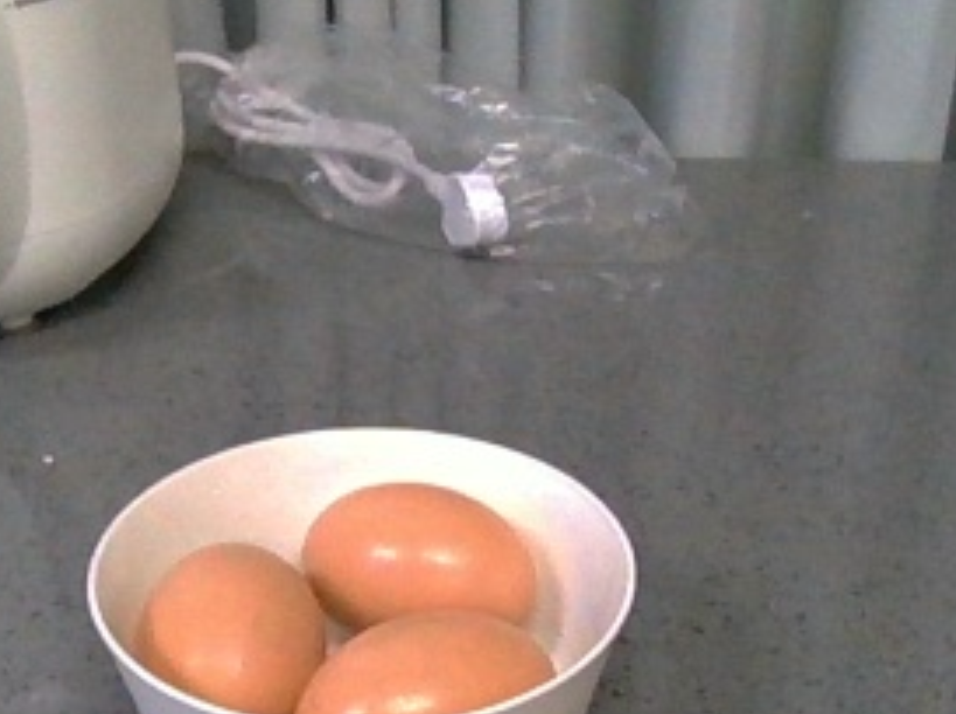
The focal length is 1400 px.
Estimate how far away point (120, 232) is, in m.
0.53
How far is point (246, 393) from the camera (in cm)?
48.5
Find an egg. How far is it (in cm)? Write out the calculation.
Location: (439, 663)
Edges: (307, 689), (534, 644)
Span in pixels = sqrt((534 - 307)**2 + (689 - 644)**2) = 231 px
True span ~ 4.8 cm
Distance = focal length * true span / span in pixels = 1400 * 4.8 / 231 = 29.1 cm
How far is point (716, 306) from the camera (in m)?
0.55
